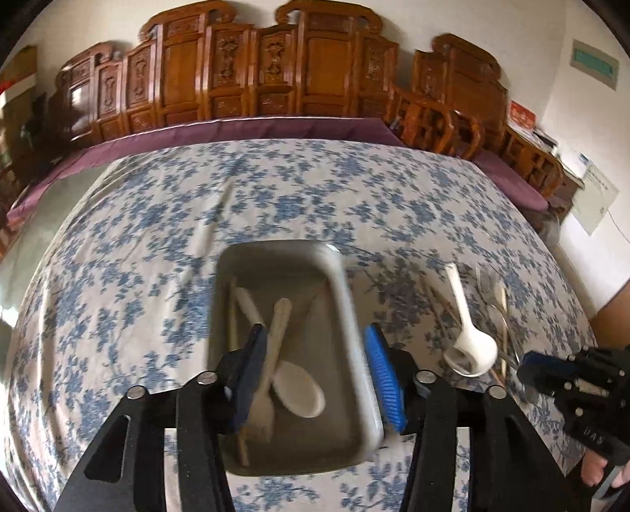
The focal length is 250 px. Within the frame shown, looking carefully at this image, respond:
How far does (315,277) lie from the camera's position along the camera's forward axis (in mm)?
285

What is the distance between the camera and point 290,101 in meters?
1.030

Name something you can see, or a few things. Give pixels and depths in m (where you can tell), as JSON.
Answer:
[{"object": "white soup spoon", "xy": [466, 339], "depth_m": 0.239}, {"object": "floral cloth", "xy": [276, 184], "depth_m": 0.423}, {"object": "metal fork", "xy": [486, 281], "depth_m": 0.316}, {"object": "grey rectangular tray", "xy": [341, 274], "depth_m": 0.236}, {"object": "pale fork", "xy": [273, 352]}]

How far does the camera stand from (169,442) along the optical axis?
15.1cm

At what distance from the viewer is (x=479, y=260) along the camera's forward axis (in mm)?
345

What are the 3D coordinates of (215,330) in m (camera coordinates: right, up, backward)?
(-0.085, -0.063, -0.196)

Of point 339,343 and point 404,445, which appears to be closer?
point 404,445

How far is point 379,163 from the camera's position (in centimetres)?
52.2

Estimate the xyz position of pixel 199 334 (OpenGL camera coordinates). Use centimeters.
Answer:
(-12.0, -8.0, -23.1)

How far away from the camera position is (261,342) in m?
0.105

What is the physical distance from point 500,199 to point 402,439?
2.026 feet

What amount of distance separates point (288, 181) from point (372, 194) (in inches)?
5.99

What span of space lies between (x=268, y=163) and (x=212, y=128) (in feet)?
2.177

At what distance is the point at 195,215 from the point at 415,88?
1269 mm

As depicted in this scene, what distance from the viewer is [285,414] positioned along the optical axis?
0.188 m

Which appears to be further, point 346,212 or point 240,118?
point 240,118

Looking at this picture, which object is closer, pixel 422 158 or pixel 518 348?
pixel 518 348

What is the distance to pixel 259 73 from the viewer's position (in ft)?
3.048
